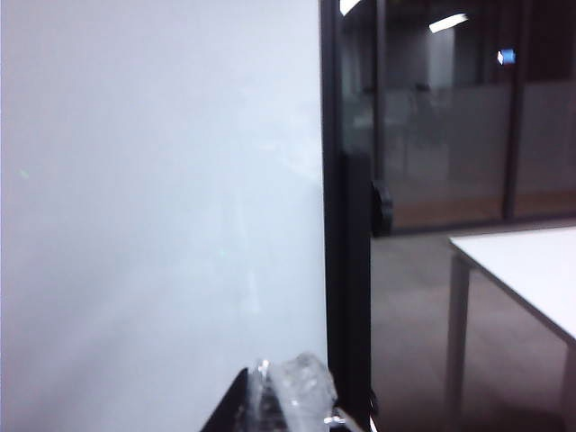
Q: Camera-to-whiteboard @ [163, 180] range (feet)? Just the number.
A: 1.0
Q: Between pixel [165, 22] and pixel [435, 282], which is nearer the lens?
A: pixel [165, 22]
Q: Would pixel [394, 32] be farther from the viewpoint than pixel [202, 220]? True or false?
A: true
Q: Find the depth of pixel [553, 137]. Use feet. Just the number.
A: 9.5
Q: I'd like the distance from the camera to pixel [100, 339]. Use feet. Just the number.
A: 1.1
